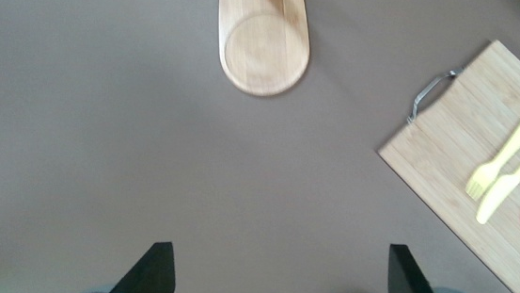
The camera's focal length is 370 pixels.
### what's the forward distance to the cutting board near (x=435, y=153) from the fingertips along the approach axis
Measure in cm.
35.0 cm

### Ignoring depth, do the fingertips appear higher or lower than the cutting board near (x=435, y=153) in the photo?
lower

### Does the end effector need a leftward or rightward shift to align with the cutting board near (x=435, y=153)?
right

